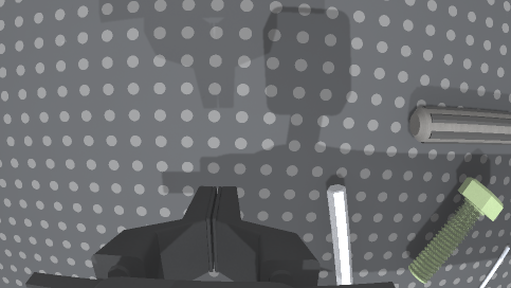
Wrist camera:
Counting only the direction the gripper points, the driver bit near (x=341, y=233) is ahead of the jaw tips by 42 mm.
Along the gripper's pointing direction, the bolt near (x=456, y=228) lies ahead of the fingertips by 35 mm.
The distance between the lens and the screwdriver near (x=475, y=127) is 140 mm.
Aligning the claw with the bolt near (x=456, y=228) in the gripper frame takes 125 mm to the right and 32 mm down.
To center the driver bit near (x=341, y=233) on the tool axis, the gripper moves 59 mm to the right and 36 mm down.
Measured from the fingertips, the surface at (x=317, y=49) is 85 mm away.
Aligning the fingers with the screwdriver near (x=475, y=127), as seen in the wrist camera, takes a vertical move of 25 mm up.
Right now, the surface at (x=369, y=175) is 89 mm from the gripper tips.
